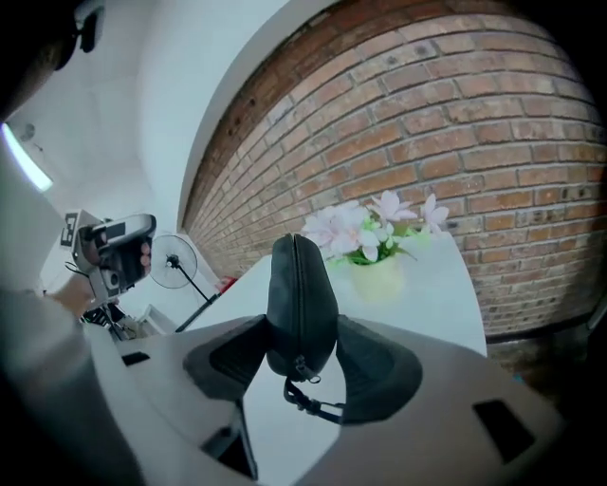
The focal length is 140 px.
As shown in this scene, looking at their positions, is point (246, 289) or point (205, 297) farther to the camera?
point (205, 297)

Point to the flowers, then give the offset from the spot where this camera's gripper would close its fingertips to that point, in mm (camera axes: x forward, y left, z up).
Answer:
(365, 228), offset (72, -91, 75)

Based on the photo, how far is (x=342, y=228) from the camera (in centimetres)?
18.9

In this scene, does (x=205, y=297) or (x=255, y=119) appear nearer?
(x=255, y=119)

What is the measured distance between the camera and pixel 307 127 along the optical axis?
0.375m

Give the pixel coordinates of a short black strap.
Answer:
(307, 403)

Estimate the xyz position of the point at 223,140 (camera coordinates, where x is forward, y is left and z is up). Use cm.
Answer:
(57.0, 39.4, 52.6)

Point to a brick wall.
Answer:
(455,122)

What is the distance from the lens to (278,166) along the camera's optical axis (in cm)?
51.4

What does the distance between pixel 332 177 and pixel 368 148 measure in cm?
14.2

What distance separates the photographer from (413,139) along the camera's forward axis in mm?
253

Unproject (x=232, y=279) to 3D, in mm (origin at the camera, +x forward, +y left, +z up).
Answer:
(1381, 717, -358)

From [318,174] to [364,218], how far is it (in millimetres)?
338

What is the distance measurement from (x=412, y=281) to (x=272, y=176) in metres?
0.585

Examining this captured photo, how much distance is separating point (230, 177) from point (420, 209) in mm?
855

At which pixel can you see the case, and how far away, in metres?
(303,304), 0.099 metres

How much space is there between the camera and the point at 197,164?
2.320ft

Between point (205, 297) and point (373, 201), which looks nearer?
point (373, 201)

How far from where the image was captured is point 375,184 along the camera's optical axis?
1.230ft

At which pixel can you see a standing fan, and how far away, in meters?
(171, 256), 1.574 meters

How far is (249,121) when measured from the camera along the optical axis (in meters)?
0.449

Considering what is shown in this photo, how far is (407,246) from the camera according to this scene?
1.096 ft
